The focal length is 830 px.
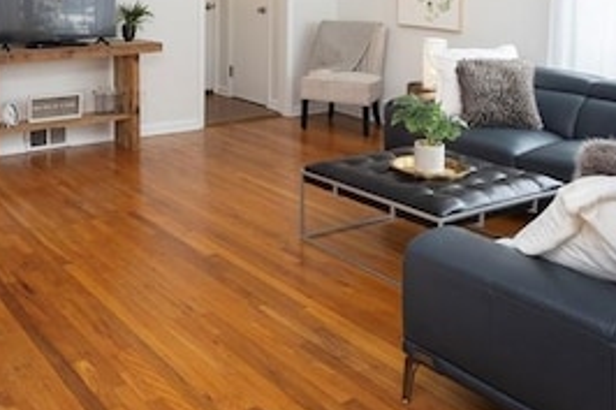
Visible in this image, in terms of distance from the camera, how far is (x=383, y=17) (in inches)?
282

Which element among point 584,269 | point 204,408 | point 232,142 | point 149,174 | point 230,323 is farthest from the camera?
point 232,142

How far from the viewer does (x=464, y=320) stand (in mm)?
2352

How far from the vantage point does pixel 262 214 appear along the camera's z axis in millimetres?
4638

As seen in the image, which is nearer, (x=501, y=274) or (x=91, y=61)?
(x=501, y=274)

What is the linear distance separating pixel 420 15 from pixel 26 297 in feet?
14.4

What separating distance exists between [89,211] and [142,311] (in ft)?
4.75

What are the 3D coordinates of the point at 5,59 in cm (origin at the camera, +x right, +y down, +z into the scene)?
(-198, -96, 532)

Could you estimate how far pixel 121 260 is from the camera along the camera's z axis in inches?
153

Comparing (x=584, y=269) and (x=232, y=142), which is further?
(x=232, y=142)

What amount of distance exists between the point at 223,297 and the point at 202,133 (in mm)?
3540

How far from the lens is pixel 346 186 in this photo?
12.4ft

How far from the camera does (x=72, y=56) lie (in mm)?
5666

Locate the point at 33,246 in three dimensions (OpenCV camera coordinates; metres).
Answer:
(-1.33, 0.19, 4.03)

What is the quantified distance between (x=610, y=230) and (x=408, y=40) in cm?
509

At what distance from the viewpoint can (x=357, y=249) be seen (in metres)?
4.09

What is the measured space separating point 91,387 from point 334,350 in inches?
33.2

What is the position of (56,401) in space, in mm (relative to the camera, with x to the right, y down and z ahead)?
(-785, 605, 2660)

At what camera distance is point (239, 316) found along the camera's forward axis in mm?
3300

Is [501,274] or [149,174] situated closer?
[501,274]

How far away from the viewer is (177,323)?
3.23m

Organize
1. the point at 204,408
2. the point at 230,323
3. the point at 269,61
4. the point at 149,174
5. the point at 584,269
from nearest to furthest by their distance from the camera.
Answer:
the point at 584,269 → the point at 204,408 → the point at 230,323 → the point at 149,174 → the point at 269,61

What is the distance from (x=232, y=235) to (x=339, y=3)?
157 inches
